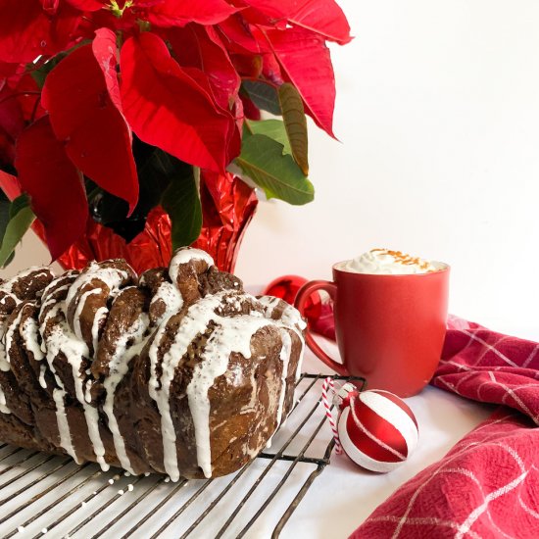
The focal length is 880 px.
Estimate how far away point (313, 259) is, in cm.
91.0
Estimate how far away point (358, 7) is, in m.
0.839
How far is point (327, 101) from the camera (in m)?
0.616
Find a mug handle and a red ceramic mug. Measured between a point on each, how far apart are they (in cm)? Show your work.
Mug handle: pixel (308, 332), depth ~ 68.6 cm
Red ceramic mug: pixel (385, 325), depth ~ 66.0 cm
Offset in the image plane ~ 5.8 cm
Depth offset = 68.6 - 66.0 = 2.6 cm
Straight-line distance = sqrt(offset in the image plane**2 + depth offset**2) = sqrt(5.8**2 + 2.6**2) = 6.4 cm
